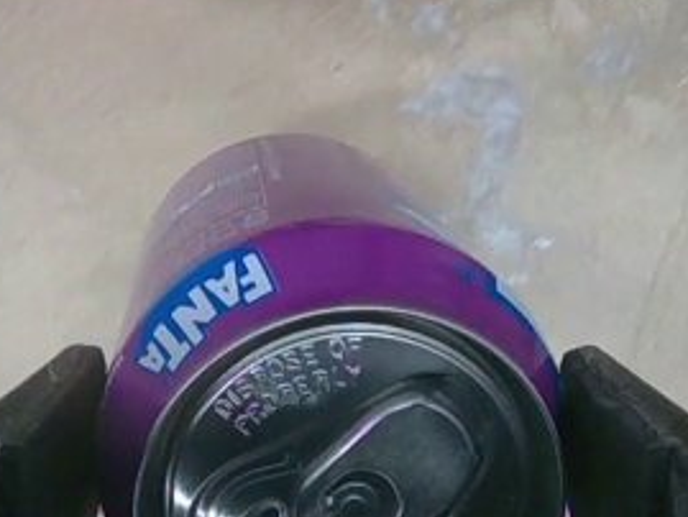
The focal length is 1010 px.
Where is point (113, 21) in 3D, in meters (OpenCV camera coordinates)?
(-0.058, -0.059, 0.253)

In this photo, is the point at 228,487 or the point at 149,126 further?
the point at 149,126

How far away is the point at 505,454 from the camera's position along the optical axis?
4.87 inches

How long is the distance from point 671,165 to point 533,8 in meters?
0.057

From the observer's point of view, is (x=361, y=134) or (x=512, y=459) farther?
(x=361, y=134)

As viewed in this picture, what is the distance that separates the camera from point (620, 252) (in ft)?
0.896

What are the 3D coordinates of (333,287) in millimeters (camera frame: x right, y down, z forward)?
(-1, 4, 120)

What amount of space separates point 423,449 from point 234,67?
158mm

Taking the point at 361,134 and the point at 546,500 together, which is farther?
the point at 361,134

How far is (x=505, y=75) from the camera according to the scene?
0.263 meters

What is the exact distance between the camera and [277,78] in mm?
258

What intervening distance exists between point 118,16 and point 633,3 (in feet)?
0.435

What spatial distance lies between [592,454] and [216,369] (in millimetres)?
48

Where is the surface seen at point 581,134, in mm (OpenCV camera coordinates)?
(63, -33, 267)

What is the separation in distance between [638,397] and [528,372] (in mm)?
13

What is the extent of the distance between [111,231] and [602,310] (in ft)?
0.439

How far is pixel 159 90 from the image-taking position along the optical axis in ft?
0.841

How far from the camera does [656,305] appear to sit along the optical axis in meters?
0.277

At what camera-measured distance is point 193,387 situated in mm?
117

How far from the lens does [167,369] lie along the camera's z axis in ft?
0.397

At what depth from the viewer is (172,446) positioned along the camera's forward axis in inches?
4.68
